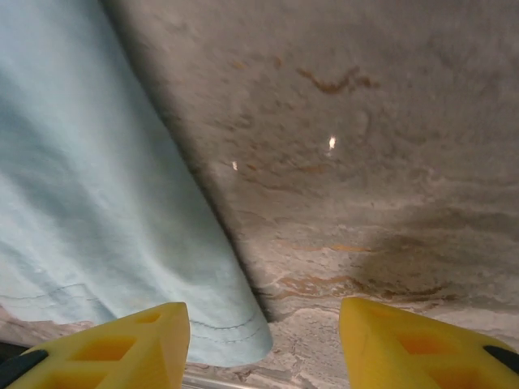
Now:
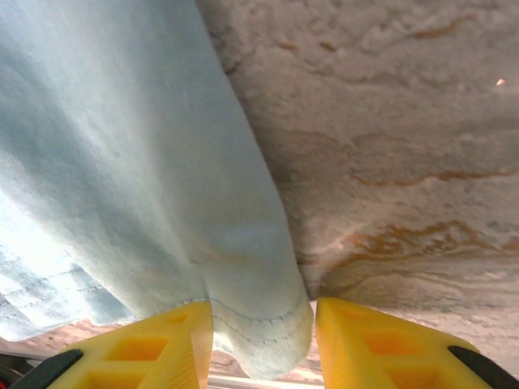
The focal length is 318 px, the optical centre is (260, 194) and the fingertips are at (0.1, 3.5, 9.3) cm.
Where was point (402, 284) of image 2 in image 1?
[323, 315]
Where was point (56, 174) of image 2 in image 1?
[75, 227]
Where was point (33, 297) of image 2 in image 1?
[54, 301]
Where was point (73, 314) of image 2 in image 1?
[82, 317]
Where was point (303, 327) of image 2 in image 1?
[257, 335]
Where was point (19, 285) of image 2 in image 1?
[43, 291]
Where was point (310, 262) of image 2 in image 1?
[258, 293]
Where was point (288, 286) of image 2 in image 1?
[242, 306]
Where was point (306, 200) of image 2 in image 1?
[250, 252]
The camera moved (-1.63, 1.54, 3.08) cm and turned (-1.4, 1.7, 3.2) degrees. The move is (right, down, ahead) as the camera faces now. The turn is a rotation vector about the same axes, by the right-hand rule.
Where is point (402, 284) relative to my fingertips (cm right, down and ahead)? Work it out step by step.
In image 1: (323, 315)
Lens distortion: small
Corrected for the turn = (323, 315) rotated by (1.4, -1.7, -3.2) degrees = (319, 302)
Parallax in x = 319 − 402 = -83 px
Pixels from centre = 319 − 260 = 59 px
Depth = (focal length × move right − pixels from centre × move ahead) ÷ parallax = (318 × (-1.63) − 59 × 3.08) ÷ (-83) = (-518.34 − 181.72) ÷ (-83) = -700.06 ÷ (-83) = 8.4 cm
Right of the camera = (x − centre x) × depth ÷ focal length = (402 − 260) × 8.4 ÷ 318 = 3.8 cm
Down from the camera = (y − centre y) × depth ÷ focal length = (284 − 194) × 8.4 ÷ 318 = 2.4 cm
From the fingertips = (right, down, depth) − fingertips = (3.8, 2.4, 8.4) − (0.1, 3.5, 9.3) = (3.7, -1.1, -0.9) cm
Between the fingers? maybe
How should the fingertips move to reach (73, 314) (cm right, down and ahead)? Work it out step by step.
In image 1: (82, 317)
Lens distortion: small
Corrected for the turn = (82, 317) rotated by (1.4, -1.7, -3.2) degrees = (78, 320)
Parallax in y = 320 − 314 = 6 px, too small to triangulate
Estimated depth ≈ 13.6 cm
Right of the camera = (x − centre x) × depth ÷ focal length = (73 − 260) × 13.6 ÷ 318 = -8.0 cm
Down from the camera = (y − centre y) × depth ÷ focal length = (314 − 194) × 13.6 ÷ 318 = 5.1 cm
From the fingertips = (right, down, depth) − fingertips = (-8.0, 5.1, 13.6) − (0.1, 3.5, 9.3) = (-8.1, 1.6, 4.3) cm
Between the fingers? no
